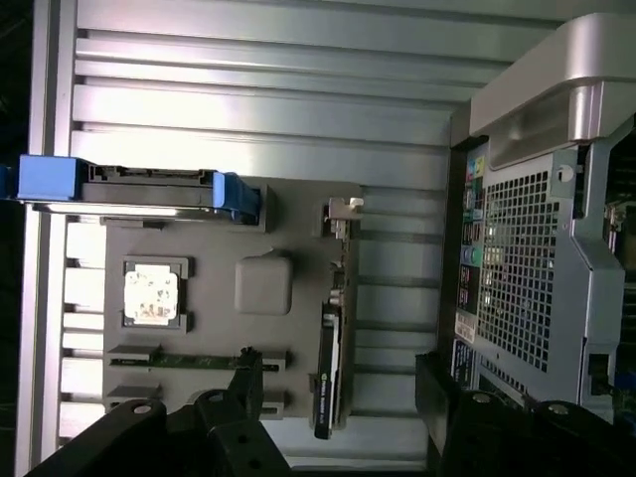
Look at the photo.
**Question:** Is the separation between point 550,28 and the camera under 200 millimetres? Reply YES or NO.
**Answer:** NO

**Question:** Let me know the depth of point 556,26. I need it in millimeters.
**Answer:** 343 millimetres

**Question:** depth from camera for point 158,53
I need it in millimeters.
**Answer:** 344 millimetres

